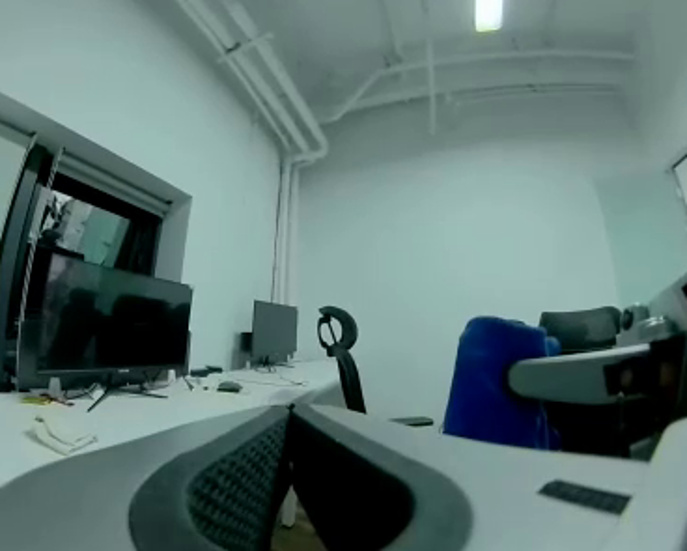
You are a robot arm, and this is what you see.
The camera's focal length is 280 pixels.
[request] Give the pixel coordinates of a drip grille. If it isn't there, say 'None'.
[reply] None
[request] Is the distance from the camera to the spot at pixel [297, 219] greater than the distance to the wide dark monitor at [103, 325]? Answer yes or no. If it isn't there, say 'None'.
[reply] yes
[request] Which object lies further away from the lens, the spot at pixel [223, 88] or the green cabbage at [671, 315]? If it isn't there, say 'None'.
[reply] None
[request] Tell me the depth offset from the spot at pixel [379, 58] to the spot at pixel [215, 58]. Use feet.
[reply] -2.4
